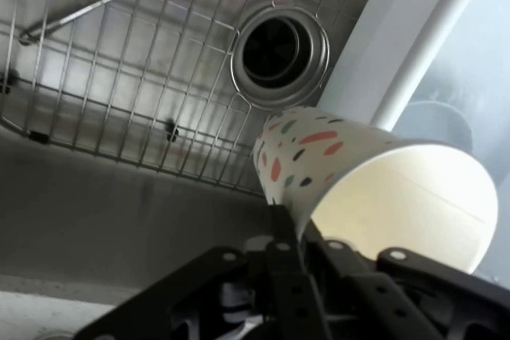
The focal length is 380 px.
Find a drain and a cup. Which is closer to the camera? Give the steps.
Drain: pixel (281, 50), depth ≈ 47.0 cm
Cup: pixel (389, 190), depth ≈ 20.2 cm
Comparison: 20.2 < 47.0
Closer to the camera: cup
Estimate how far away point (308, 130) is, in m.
0.186
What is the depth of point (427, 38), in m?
0.280
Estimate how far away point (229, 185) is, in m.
0.532
